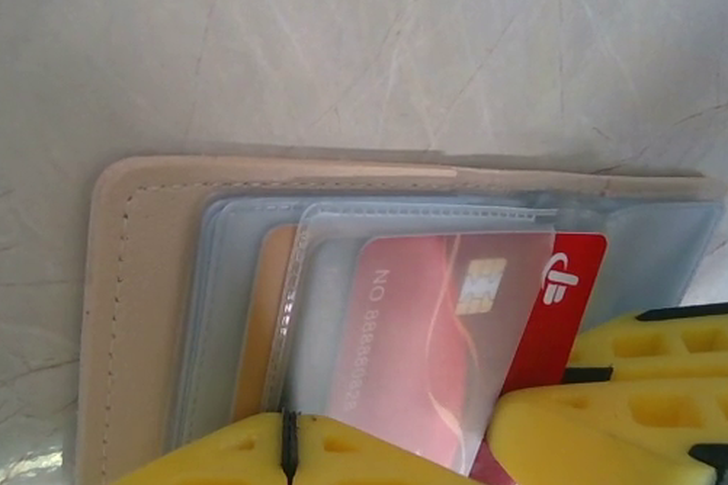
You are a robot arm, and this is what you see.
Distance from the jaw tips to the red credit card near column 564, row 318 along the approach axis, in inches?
0.9in
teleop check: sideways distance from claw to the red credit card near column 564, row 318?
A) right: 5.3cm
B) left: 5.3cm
A
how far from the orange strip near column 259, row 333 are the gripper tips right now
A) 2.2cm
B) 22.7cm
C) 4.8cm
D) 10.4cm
A
